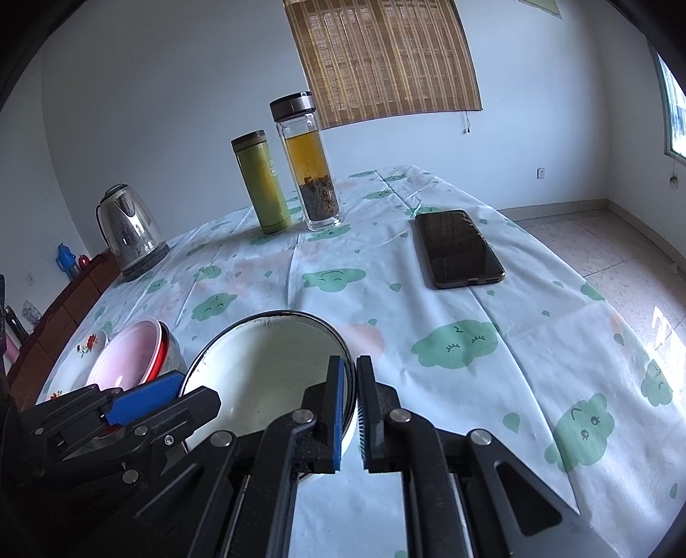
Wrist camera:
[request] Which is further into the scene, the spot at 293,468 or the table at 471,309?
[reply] My answer is the table at 471,309.
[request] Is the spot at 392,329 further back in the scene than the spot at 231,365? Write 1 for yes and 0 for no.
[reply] 1
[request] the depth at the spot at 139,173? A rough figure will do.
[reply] 140 centimeters.
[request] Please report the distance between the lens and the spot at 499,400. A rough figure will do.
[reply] Somewhere near 14 centimeters.
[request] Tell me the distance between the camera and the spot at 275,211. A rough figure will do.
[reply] 44 centimeters from the camera.
